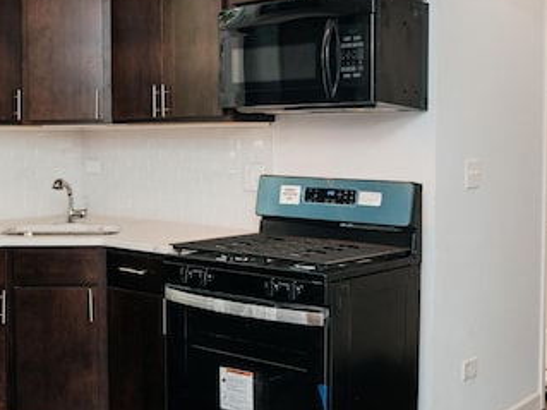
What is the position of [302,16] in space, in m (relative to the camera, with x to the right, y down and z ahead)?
(0.11, -0.70, 3.22)

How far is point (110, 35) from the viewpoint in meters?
4.05

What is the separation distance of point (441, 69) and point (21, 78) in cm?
195

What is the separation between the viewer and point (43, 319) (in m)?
3.78

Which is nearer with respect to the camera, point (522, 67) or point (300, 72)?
point (300, 72)

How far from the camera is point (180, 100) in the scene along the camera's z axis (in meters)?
3.75

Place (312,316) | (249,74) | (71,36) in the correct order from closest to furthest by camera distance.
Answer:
1. (312,316)
2. (249,74)
3. (71,36)

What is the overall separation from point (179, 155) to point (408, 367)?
64.1 inches

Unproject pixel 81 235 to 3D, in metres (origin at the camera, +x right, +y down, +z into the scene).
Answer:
(-0.87, 0.14, 3.92)

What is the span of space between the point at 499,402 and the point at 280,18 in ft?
6.49

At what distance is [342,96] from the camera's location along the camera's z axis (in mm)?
3125

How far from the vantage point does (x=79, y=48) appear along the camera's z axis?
406 centimetres

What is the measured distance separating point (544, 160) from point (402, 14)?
143cm

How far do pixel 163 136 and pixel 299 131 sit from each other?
3.04ft

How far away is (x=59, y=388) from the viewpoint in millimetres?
3803

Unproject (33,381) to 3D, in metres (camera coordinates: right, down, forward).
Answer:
(-1.05, 0.77, 3.79)

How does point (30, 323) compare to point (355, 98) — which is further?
point (30, 323)

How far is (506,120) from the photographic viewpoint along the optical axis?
386 centimetres

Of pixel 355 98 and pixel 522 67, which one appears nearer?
pixel 355 98

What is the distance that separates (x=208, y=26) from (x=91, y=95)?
0.77 m

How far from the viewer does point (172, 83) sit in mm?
3783

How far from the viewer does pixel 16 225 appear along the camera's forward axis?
4.23m

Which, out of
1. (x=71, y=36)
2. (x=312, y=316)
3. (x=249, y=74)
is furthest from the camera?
(x=71, y=36)
